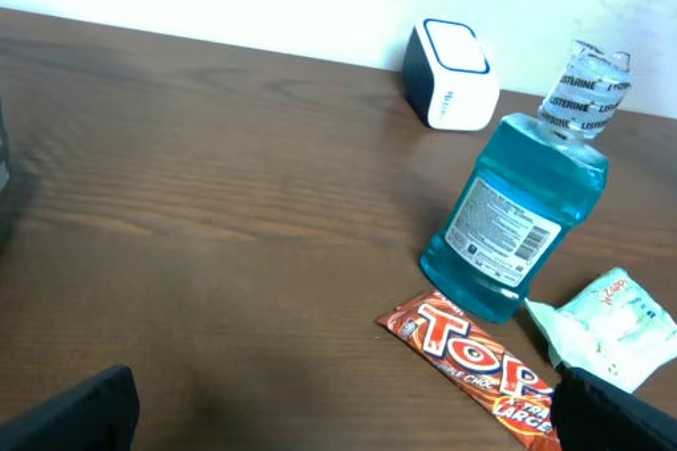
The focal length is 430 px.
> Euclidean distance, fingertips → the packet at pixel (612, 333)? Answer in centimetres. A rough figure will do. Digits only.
27
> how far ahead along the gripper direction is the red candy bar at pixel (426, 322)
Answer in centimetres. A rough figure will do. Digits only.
15
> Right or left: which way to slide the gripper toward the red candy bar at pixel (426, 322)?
right
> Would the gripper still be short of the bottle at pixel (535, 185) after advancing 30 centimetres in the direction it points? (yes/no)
No.
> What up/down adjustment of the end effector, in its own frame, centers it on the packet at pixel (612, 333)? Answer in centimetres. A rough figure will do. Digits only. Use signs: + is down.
11
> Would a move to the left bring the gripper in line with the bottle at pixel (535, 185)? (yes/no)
No.
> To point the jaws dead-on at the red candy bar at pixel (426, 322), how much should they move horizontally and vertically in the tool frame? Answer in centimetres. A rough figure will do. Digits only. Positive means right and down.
(5, 10)
